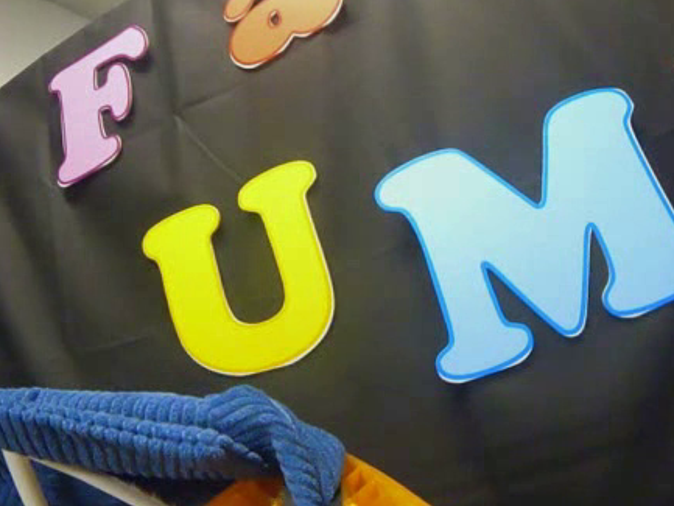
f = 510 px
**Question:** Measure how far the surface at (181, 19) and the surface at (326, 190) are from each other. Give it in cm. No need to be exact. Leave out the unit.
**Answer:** 52

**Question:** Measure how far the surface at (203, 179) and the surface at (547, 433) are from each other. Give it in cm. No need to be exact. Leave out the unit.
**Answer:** 61

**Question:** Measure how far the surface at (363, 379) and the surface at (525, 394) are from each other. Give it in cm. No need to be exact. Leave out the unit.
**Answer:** 19

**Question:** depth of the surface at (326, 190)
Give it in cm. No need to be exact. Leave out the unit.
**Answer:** 65

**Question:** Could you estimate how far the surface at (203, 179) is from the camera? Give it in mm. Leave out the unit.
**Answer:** 731

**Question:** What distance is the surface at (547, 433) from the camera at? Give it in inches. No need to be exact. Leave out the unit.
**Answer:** 19

